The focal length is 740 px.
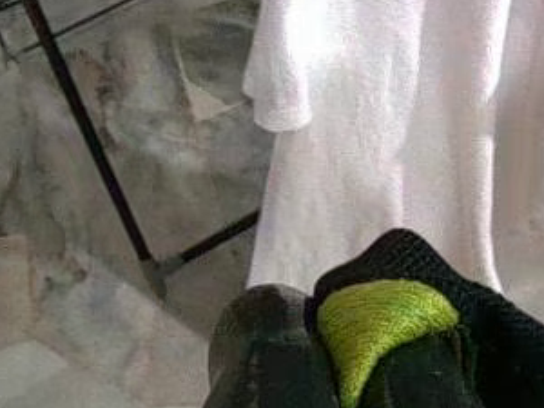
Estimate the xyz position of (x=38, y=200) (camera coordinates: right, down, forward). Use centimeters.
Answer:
(-36.4, -0.4, 115.5)

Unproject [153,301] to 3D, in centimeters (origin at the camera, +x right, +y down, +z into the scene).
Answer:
(-16.6, 13.7, 102.1)

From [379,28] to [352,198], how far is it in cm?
17.1

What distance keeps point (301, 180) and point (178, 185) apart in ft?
1.635

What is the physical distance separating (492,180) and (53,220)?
2.344 feet

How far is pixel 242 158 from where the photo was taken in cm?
118.3

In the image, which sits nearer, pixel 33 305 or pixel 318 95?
pixel 318 95

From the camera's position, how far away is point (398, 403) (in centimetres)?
6.4

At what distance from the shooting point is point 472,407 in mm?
67

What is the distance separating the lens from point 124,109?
126.9 centimetres

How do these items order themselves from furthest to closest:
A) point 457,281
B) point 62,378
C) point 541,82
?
point 62,378, point 541,82, point 457,281

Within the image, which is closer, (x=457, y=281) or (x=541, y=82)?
(x=457, y=281)

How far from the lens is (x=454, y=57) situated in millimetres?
585

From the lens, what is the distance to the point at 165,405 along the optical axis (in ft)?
3.014

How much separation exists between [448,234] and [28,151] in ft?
2.572

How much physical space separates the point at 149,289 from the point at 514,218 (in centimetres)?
55.1

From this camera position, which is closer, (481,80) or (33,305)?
(481,80)

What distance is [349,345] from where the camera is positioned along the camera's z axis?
7.4 centimetres

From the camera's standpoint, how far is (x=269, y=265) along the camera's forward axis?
78.6 cm

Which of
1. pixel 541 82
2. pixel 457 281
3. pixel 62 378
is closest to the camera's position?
pixel 457 281

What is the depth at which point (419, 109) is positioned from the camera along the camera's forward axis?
62.4 centimetres

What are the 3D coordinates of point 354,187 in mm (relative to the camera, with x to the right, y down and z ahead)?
(76, -14, 687)

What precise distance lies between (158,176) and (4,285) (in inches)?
11.20
